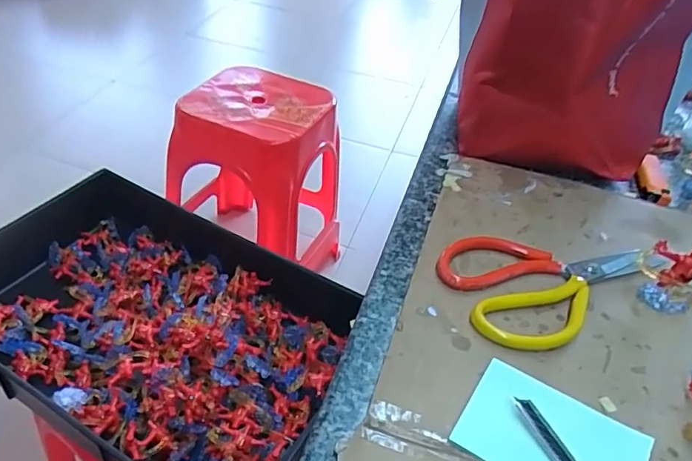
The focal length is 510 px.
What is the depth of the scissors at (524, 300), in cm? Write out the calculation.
Edges: (440, 253), (639, 272)
True span across the line of sight ~ 15.6 cm
Span in pixels = sqrt((639 - 440)**2 + (272 - 253)**2) = 200 px
Depth = focal length * true span / span in pixels = 510 * 15.6 / 200 = 39.8 cm
